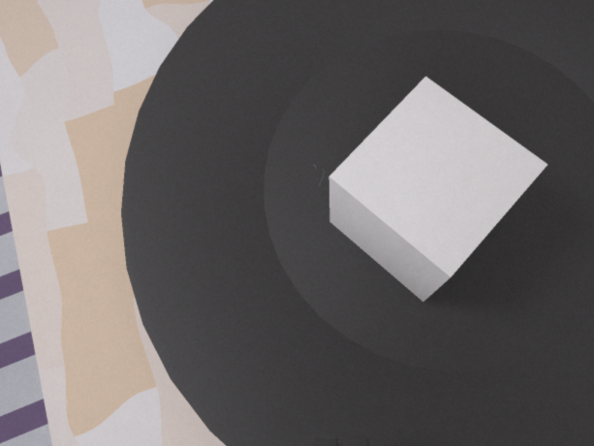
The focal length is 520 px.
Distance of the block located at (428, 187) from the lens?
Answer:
14.1 cm.
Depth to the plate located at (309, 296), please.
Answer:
17.7 cm.
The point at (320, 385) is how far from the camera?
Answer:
16.2 cm.
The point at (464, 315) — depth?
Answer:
17.1 cm.
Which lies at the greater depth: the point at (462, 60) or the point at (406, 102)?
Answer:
The point at (462, 60).
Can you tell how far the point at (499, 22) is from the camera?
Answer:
20.2 cm.
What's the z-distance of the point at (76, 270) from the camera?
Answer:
18.9 cm.
